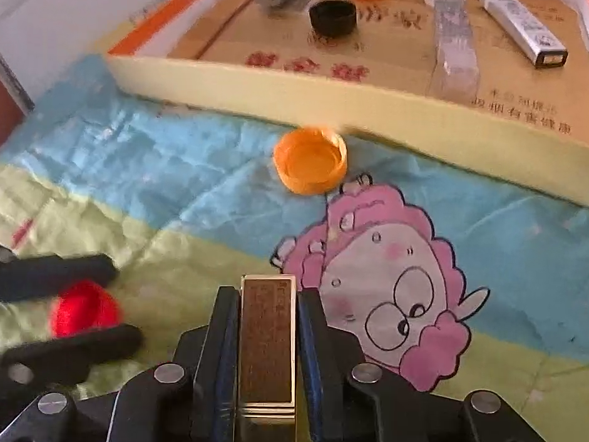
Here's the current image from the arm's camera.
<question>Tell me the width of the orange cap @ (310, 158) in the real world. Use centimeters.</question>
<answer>Around 3.1 centimeters, I'd say.</answer>
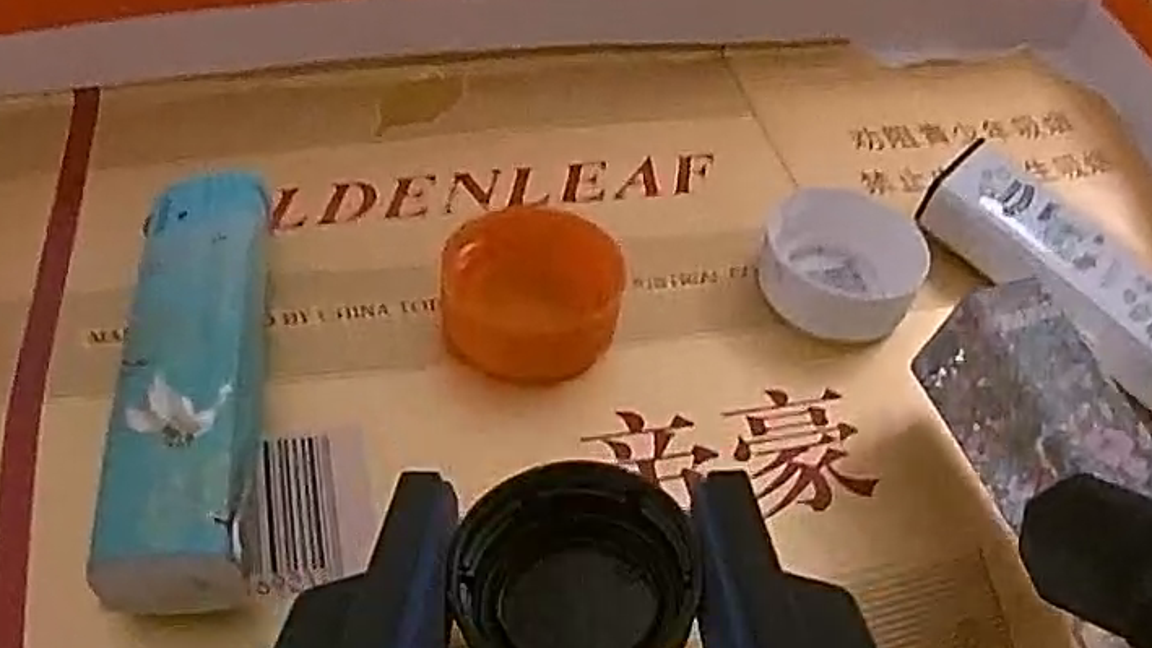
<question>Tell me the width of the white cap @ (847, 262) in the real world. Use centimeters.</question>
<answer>Around 2.9 centimeters, I'd say.</answer>
